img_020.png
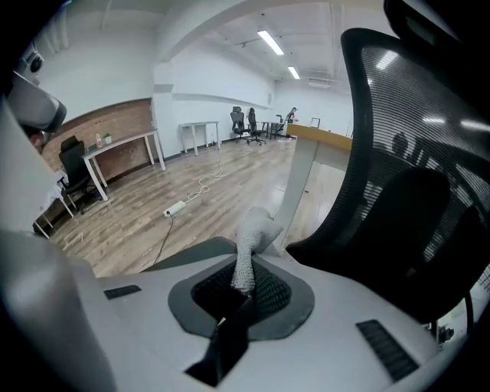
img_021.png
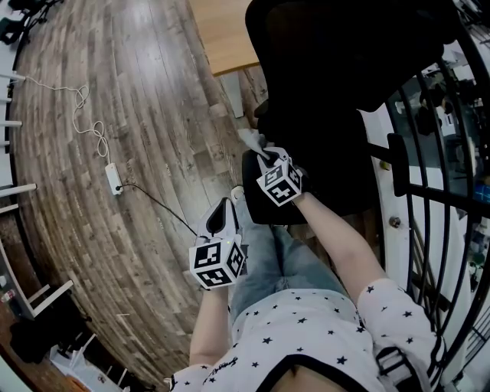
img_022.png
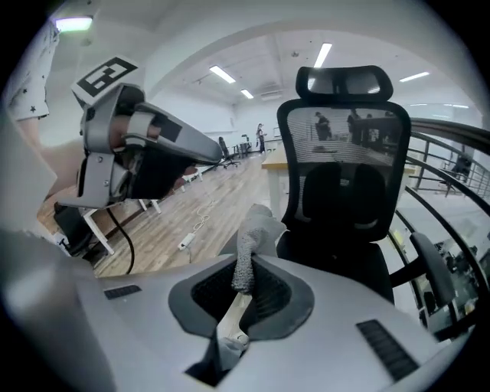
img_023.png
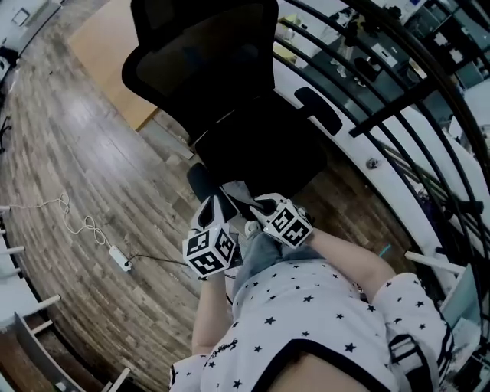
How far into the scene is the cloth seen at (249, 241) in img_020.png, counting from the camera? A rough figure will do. That's 11 cm.
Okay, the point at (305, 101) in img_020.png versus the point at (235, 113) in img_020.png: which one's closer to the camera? The point at (235, 113) in img_020.png, by the look of it.
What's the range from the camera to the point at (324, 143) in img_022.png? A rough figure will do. It's roughly 34 cm from the lens.
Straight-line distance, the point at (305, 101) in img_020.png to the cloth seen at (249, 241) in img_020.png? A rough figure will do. Estimated: 611 cm.
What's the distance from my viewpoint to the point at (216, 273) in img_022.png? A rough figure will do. Roughly 7 cm from the viewpoint.
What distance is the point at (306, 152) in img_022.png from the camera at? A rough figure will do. I'd estimate 38 cm.
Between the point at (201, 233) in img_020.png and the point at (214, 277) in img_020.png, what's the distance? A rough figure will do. 88 cm
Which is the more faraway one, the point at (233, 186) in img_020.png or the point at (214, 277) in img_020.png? The point at (233, 186) in img_020.png is further away.
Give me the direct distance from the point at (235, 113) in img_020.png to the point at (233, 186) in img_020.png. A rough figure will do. That's roughly 299 cm.
